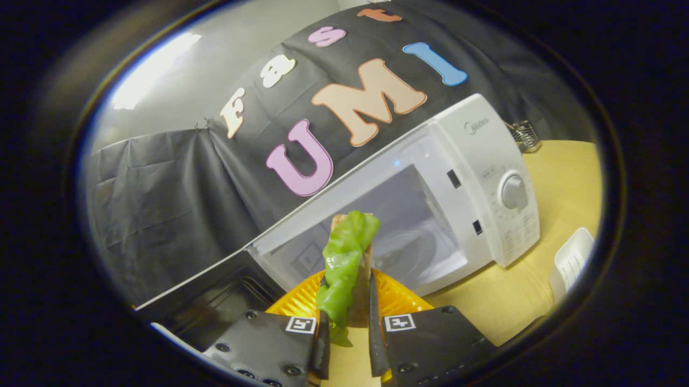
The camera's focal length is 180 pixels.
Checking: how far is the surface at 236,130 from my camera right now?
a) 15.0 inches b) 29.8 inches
b
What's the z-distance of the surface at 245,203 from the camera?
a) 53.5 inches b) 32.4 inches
b
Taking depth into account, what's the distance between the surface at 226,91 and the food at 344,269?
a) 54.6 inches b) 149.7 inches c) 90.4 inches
a
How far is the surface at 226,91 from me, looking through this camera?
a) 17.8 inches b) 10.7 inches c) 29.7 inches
c
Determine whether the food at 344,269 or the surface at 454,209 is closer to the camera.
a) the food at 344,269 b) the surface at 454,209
a
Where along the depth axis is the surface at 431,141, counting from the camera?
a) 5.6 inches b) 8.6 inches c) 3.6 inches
a
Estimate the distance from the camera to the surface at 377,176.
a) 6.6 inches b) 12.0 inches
a
